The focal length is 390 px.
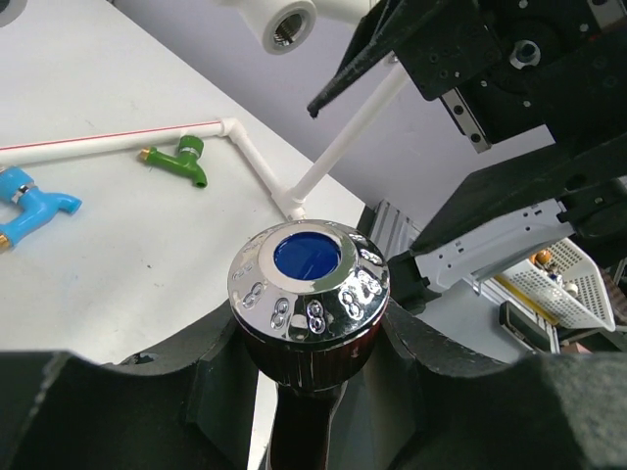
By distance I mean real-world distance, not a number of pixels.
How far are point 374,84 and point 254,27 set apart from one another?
1.870ft

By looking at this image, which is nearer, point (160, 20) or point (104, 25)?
point (104, 25)

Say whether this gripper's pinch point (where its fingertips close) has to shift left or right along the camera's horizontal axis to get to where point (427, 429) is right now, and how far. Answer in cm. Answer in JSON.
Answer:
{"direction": "right", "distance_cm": 1.9}

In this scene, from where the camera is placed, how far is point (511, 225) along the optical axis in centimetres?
48.8

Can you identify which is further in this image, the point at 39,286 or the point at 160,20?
the point at 160,20

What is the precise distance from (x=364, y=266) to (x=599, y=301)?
123.4 cm

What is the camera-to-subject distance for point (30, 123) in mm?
525

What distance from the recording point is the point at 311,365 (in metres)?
0.089

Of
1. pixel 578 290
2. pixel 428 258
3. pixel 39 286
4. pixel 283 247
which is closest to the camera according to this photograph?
pixel 283 247

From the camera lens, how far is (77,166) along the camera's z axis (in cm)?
52.9

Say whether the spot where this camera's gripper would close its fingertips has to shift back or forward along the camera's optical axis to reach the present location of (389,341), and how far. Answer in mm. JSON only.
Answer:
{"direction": "back", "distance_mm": 60}

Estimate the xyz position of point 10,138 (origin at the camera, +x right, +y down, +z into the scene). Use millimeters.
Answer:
(-401, -134, 498)

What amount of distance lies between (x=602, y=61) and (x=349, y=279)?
0.557 ft

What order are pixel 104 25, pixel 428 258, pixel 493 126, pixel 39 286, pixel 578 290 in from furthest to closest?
pixel 578 290, pixel 104 25, pixel 428 258, pixel 39 286, pixel 493 126

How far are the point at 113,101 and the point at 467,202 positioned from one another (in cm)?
62.2

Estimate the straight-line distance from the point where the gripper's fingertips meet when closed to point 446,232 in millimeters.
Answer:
90

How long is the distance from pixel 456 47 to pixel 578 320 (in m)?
1.094

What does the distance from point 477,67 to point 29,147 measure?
1.772 ft

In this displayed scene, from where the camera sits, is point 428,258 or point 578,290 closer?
point 428,258

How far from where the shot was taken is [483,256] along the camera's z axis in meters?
0.508

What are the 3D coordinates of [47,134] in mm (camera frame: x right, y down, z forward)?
(-375, -149, 531)

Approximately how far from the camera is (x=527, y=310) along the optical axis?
0.990 m

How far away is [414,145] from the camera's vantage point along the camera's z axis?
31.17 inches

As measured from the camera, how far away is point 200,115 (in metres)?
0.719

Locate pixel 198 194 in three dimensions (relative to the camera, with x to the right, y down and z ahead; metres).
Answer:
(-0.189, -0.075, 0.616)

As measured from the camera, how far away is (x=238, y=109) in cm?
78.8

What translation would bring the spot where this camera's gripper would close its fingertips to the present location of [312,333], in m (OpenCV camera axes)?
(0.001, 0.003, -0.066)
